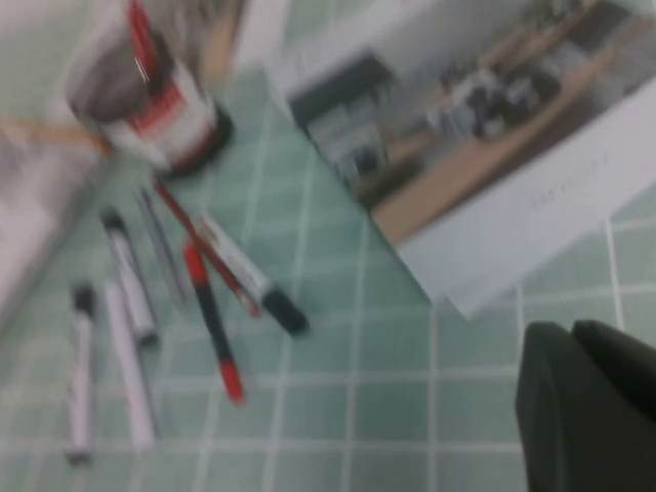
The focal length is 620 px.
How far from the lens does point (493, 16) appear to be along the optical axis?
452 mm

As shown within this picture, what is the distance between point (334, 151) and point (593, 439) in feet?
1.267

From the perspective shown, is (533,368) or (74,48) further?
(74,48)

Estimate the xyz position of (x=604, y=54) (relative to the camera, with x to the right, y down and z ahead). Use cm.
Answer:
(17.8, -12.4, 39.0)

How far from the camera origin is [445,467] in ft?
1.039

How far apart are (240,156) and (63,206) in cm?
16.5

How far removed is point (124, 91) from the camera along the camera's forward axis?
476mm

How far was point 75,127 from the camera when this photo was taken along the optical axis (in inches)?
23.72

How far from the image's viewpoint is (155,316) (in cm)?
46.2

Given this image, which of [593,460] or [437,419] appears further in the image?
[437,419]

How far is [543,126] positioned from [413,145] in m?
0.083

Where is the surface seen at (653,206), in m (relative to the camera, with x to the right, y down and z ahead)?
(0.176, -0.025, 0.331)

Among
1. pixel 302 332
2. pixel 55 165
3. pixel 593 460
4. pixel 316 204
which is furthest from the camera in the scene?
pixel 55 165

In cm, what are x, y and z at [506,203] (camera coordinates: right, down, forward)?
(11.0, -2.9, 36.7)

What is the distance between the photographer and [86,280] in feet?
1.702

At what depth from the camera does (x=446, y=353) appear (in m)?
0.345

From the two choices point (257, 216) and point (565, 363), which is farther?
point (257, 216)

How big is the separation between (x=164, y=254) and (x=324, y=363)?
0.174 meters

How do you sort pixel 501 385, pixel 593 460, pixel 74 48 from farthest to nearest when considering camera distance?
1. pixel 74 48
2. pixel 501 385
3. pixel 593 460

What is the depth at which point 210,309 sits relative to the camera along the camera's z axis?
1.409 ft

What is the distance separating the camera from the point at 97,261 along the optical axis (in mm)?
524

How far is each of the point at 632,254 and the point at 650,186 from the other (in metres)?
0.043

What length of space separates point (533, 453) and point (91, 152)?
0.530 m
